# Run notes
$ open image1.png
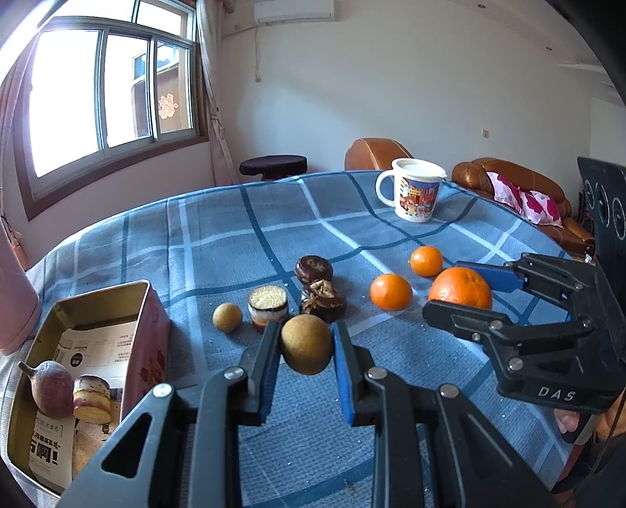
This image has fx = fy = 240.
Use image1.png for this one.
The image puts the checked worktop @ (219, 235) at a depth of 0.317 m.
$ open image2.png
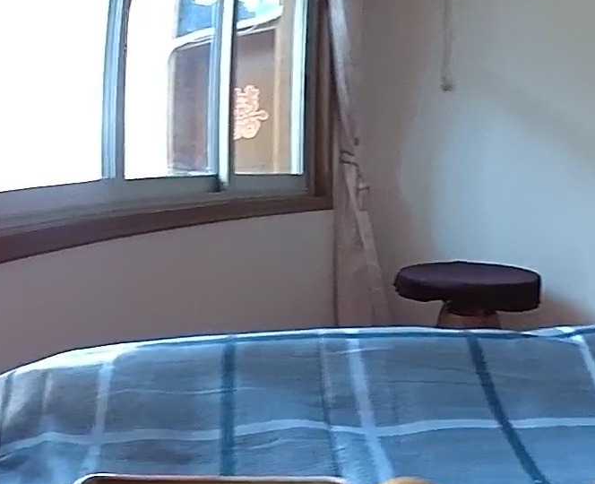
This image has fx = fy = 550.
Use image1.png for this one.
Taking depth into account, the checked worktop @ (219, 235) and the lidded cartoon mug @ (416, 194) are 0.315 m apart.
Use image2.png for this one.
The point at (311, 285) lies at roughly 2.359 m from the camera.
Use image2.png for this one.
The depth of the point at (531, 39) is 2.303 m.
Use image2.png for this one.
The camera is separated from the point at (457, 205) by 2.541 m.
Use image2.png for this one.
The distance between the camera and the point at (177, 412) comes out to 0.392 m.
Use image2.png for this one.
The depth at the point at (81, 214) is 1.338 m.
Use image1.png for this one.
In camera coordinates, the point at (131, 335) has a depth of 0.182 m.
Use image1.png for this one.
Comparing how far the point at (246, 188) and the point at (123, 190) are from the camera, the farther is the point at (123, 190).
